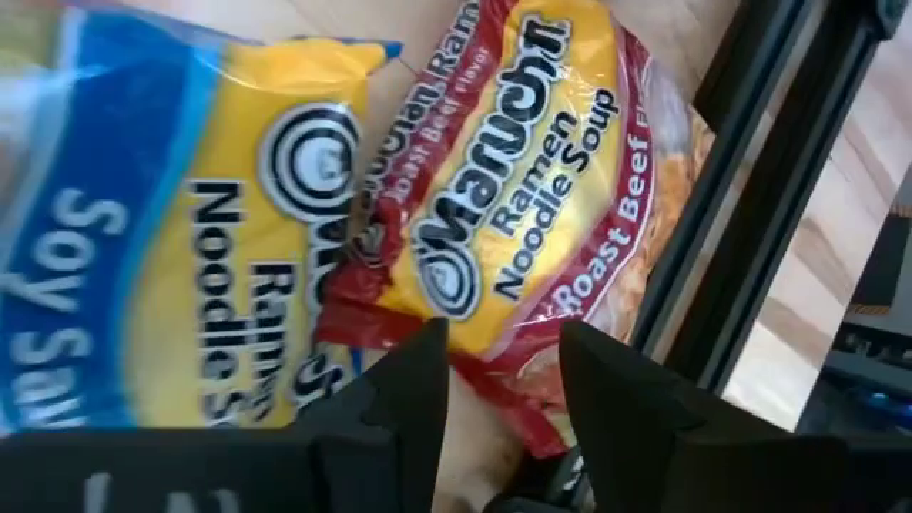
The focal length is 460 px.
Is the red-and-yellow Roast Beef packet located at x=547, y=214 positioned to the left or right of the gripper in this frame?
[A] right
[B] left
[A]
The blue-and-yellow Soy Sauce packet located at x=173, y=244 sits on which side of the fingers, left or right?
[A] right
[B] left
[B]
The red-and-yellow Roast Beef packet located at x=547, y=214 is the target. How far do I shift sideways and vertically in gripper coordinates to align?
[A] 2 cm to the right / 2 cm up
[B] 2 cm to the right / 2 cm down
[A]
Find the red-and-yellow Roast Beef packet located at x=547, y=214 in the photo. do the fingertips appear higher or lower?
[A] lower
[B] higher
[A]
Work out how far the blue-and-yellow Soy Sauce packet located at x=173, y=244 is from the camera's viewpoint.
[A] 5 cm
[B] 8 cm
[B]
